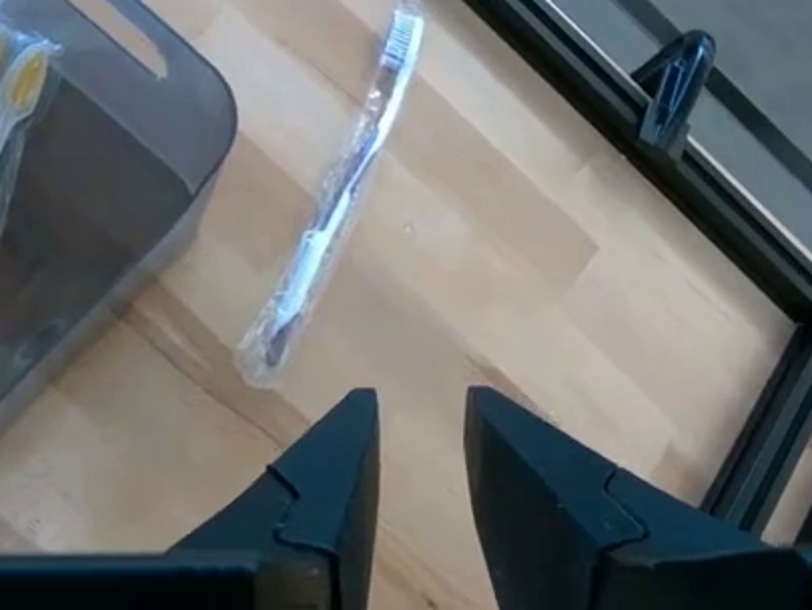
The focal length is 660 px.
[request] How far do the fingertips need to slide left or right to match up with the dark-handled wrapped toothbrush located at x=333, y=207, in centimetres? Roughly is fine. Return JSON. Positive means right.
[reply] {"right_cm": -3}
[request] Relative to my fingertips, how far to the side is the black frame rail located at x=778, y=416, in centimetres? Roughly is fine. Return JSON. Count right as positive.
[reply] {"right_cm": 19}
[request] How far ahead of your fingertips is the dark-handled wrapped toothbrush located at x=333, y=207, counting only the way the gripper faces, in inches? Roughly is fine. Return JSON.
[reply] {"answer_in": 8}
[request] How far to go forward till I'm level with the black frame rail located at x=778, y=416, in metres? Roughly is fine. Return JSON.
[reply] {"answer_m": 0.18}
